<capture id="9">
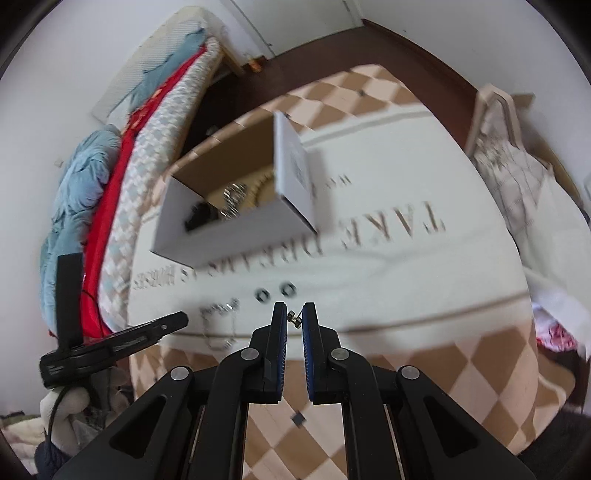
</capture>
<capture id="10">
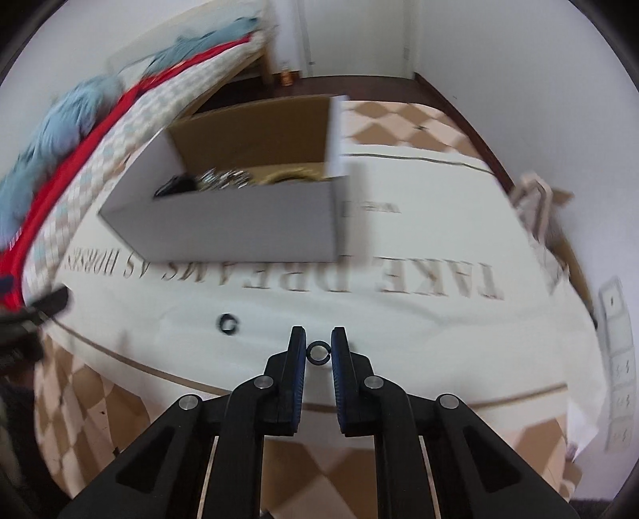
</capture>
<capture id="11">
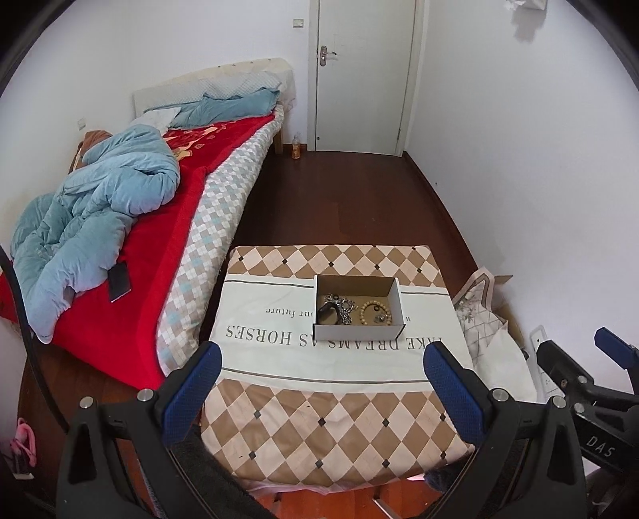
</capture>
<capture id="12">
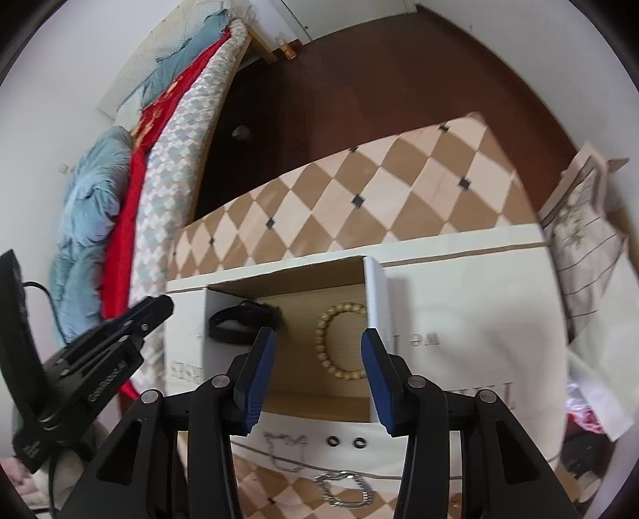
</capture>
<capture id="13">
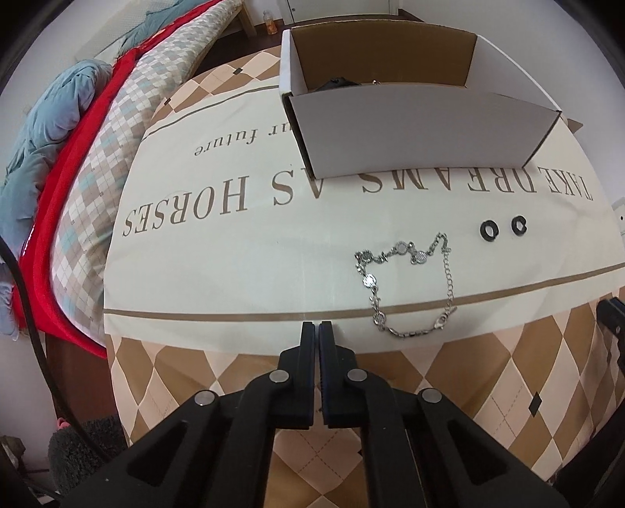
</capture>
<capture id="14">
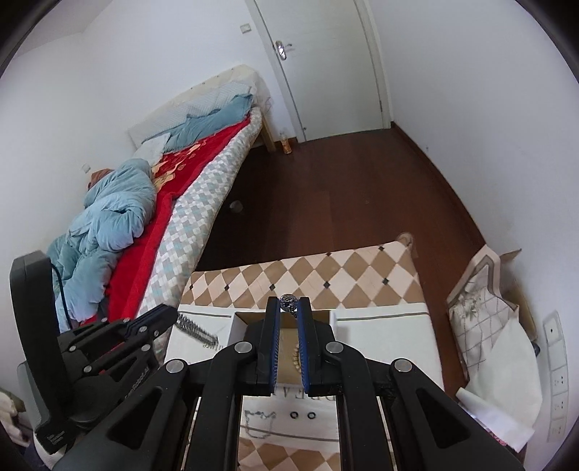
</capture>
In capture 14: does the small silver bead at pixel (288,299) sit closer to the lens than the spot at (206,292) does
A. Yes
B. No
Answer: A
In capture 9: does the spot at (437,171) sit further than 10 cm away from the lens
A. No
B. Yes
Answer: B
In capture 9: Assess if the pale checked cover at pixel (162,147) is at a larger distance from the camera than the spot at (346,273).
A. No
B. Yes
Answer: B
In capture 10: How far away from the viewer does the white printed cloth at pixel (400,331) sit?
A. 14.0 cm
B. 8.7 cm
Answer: A
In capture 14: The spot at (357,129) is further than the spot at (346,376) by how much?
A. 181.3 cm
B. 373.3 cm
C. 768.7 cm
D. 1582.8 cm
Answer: A
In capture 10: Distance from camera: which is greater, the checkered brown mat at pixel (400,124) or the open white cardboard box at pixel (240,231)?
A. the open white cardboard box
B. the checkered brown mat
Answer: B
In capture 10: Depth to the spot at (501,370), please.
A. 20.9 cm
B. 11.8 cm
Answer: B
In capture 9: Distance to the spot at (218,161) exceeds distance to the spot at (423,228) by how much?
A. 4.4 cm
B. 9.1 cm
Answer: B
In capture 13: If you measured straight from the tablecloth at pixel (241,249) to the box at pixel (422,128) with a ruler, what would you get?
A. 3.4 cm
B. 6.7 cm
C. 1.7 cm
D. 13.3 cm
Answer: D
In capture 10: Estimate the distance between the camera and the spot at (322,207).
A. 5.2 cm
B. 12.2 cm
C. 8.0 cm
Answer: B
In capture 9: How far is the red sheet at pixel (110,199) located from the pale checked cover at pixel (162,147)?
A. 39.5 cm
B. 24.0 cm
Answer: B
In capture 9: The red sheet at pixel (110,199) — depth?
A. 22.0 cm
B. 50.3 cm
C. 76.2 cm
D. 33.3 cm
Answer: B
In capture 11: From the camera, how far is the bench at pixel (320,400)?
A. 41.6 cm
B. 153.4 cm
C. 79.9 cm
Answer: A
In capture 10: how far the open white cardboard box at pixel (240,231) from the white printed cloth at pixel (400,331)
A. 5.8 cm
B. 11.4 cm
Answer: B
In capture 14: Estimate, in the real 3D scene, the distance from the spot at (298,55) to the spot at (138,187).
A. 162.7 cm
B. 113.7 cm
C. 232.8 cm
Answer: A
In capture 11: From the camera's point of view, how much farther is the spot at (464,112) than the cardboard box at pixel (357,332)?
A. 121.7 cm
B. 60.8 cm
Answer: B
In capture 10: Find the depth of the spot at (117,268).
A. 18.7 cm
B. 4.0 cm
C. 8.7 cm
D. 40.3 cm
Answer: A
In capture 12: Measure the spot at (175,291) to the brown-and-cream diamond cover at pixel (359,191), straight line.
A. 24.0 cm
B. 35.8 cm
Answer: B
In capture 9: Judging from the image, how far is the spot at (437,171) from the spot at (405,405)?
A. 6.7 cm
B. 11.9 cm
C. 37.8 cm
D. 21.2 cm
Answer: D
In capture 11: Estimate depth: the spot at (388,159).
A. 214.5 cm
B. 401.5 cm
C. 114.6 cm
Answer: A
